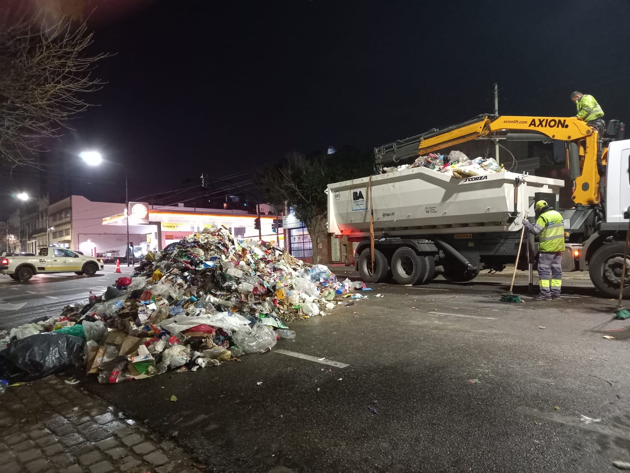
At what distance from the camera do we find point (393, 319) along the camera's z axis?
5996 mm

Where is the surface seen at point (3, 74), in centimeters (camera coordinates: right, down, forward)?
(-324, -168, 402)

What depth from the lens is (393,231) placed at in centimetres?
1042

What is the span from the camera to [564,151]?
8.22 metres

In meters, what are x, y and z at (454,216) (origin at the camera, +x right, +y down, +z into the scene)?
(3.18, -0.46, 8.80)

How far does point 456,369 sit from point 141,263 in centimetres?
691

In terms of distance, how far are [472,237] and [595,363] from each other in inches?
215

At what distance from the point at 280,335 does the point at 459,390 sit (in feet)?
8.50

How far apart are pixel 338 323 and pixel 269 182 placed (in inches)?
592

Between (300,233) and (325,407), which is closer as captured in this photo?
(325,407)

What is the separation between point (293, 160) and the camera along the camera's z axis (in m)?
18.9

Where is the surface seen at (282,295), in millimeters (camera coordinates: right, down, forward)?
(-559, 1000, 6574)

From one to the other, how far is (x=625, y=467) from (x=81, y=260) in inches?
800

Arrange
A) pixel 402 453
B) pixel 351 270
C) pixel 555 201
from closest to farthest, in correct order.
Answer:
pixel 402 453 < pixel 555 201 < pixel 351 270

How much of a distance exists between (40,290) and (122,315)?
33.5 ft

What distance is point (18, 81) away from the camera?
162 inches

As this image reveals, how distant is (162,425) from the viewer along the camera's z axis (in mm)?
2787

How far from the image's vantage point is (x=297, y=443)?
2.46 meters

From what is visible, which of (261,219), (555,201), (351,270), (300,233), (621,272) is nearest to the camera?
(621,272)

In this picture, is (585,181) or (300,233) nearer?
(585,181)

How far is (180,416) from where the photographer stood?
2.93m

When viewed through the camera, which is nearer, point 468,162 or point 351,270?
point 468,162

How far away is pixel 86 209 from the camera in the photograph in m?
46.2
